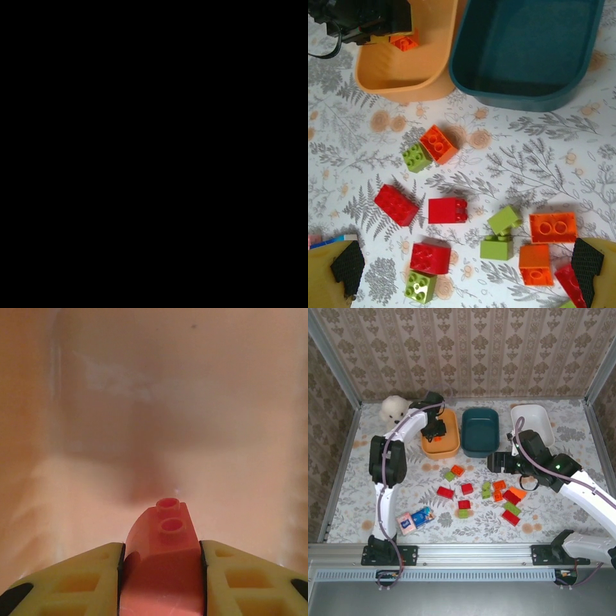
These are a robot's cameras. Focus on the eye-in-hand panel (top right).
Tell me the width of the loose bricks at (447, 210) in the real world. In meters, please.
0.031 m
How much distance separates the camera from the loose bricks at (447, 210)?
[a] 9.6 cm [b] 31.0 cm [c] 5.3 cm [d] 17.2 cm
b
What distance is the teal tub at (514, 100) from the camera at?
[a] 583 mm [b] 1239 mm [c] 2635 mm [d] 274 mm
d
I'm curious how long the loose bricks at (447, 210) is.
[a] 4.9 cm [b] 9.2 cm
a
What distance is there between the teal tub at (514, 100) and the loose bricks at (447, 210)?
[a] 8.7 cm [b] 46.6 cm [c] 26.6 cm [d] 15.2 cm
d
